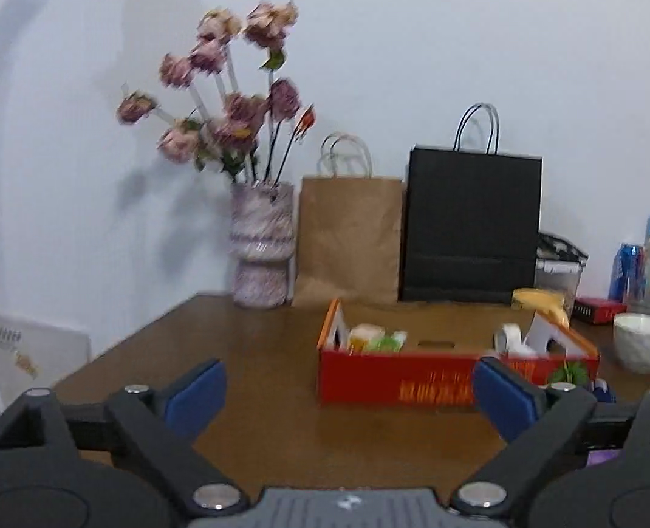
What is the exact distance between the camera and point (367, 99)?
2.967ft

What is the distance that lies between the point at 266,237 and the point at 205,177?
0.243 m

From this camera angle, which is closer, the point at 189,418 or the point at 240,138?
the point at 189,418

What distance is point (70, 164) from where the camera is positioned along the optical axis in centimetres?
100.9

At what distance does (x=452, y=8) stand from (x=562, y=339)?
0.723 meters

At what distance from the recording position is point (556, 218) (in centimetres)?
89.7

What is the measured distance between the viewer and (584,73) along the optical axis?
2.731 ft

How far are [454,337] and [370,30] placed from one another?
65.3 cm

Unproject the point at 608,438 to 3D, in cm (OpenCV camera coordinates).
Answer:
(6.3, 4.0, 8.1)

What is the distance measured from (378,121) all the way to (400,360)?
0.593m

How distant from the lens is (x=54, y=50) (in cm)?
96.6

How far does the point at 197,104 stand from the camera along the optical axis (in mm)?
935

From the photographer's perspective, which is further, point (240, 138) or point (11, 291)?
point (11, 291)

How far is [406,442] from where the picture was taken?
16.39 inches

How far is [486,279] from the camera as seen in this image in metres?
0.822

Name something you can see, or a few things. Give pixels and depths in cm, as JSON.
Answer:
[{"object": "red box", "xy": [395, 385], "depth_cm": 47.8}]

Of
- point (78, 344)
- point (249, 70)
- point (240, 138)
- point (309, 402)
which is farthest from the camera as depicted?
point (78, 344)

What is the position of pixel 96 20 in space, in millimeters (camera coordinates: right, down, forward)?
(-602, -620, 941)
